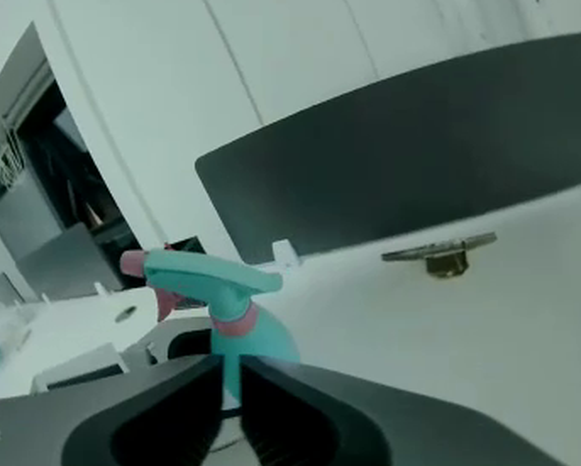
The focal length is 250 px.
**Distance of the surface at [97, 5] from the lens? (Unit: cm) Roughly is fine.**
45

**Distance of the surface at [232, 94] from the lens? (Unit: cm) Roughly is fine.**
57

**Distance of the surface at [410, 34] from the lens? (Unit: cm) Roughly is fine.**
48

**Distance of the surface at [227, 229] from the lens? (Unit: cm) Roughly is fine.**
47

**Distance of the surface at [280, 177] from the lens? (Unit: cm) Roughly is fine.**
40

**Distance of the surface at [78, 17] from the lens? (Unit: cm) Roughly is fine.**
46

